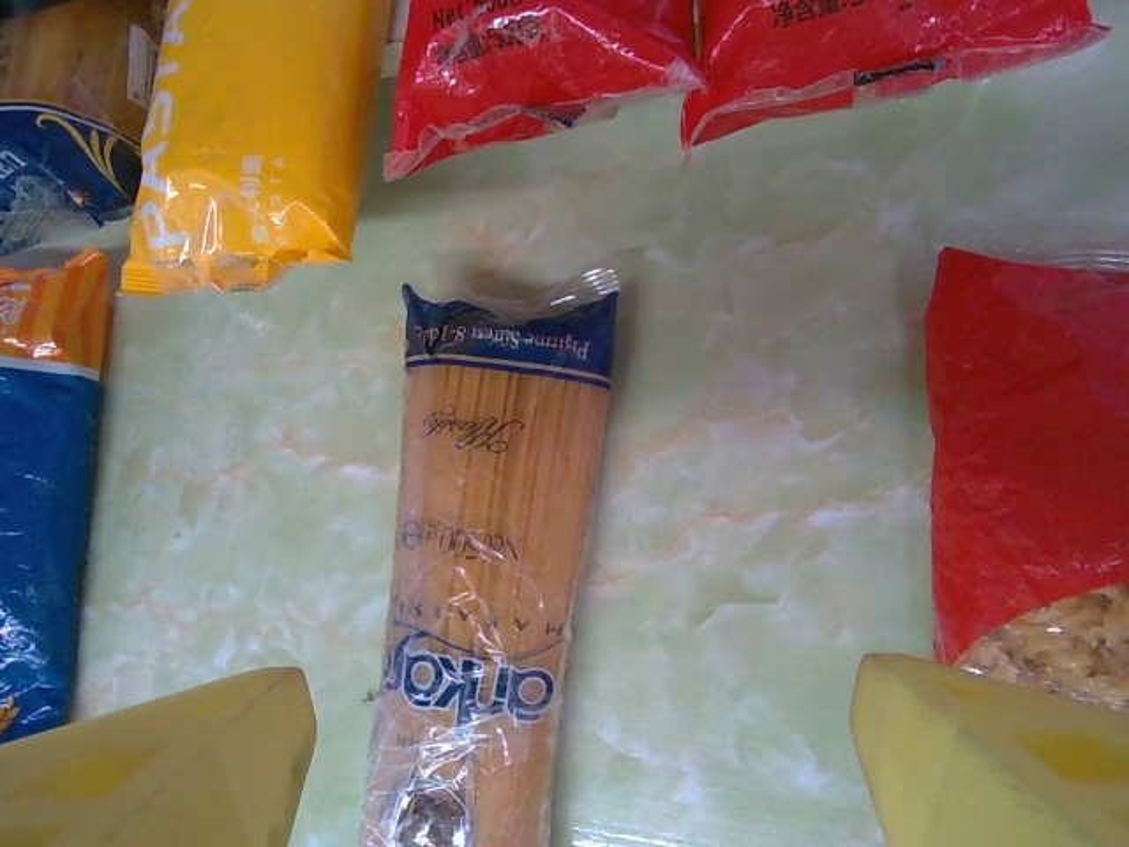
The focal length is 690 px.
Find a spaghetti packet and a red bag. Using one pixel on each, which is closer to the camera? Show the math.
Spaghetti packet: at (512, 378), depth ≈ 22.6 cm
Red bag: at (496, 71), depth ≈ 16.2 cm
Comparison: 16.2 < 22.6
Answer: red bag
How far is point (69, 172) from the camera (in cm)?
20.7
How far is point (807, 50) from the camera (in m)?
0.149
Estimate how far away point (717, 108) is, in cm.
16.0
